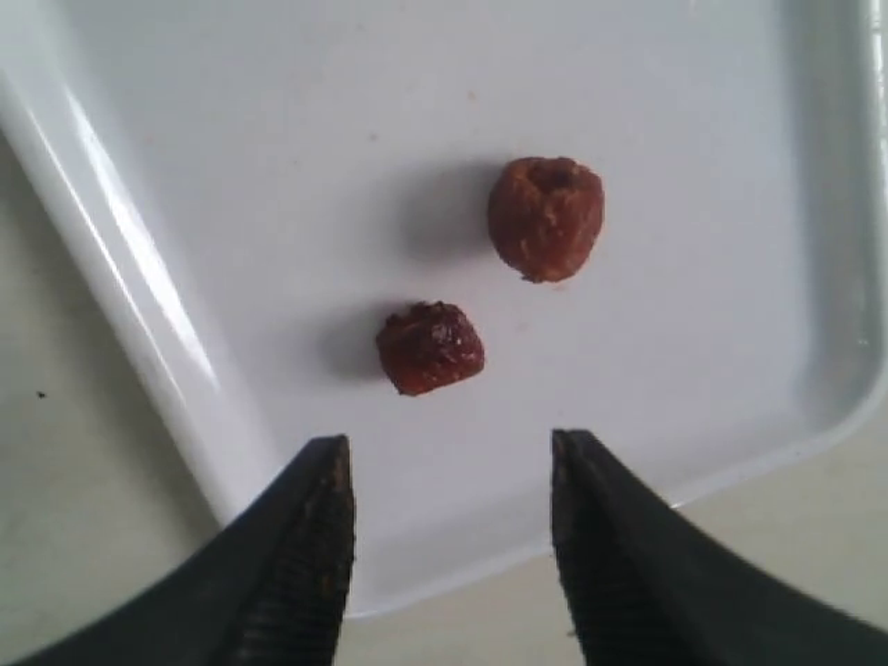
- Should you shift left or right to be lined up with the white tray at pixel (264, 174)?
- left
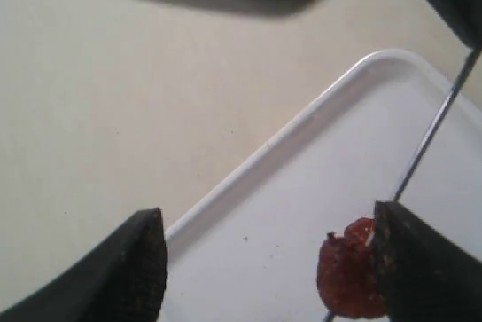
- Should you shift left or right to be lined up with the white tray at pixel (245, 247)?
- left
